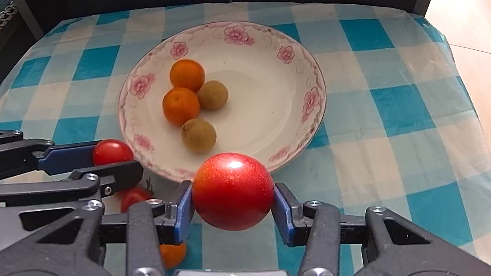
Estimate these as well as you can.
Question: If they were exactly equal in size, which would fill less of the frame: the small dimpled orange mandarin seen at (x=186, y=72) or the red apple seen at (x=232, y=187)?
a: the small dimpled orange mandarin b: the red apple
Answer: a: the small dimpled orange mandarin

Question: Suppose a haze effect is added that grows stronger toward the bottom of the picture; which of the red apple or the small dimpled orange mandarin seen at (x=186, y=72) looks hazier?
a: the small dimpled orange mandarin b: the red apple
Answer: b: the red apple

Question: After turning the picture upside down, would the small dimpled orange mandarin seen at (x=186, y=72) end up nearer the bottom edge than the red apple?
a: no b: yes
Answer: b: yes

